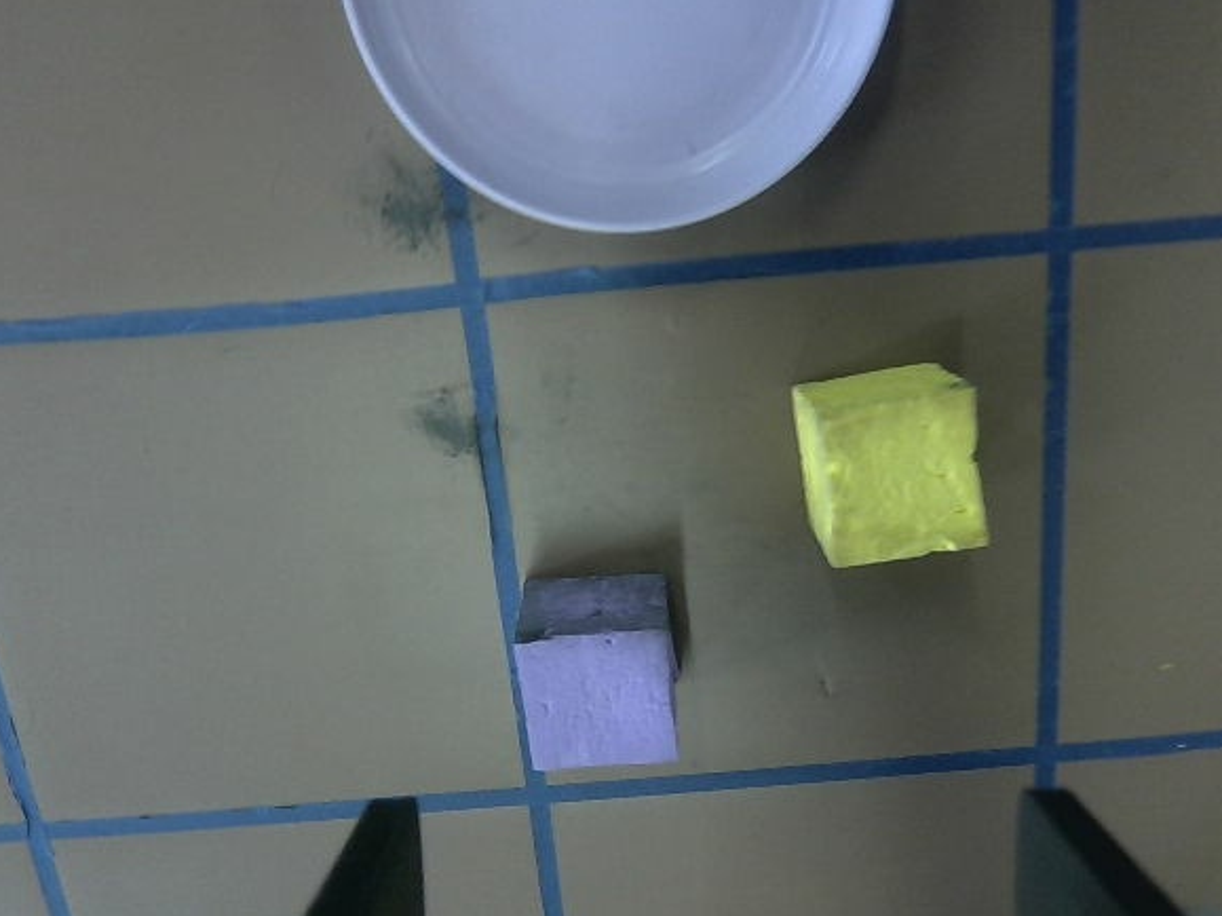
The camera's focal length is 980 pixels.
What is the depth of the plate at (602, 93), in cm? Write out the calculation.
Actual size ≈ 17.1 cm
Edge pixels: (383, 94), (853, 94)
Apparent size = 853 − 383 = 470 px
Distance from the camera = focal length × actual size / apparent size = 980 × 17.1 / 470 = 35.7 cm
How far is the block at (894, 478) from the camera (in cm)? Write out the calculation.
Actual size ≈ 7.5 cm
Edge pixels: (880, 372), (905, 558)
Apparent size = √((905 − 880)² + (558 − 372)²) = 188 px
Distance from the camera = focal length × actual size / apparent size = 980 × 7.5 / 188 = 39.1 cm
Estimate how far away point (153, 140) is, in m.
0.38
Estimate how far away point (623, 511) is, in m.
0.42
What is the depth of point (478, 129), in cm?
37.1
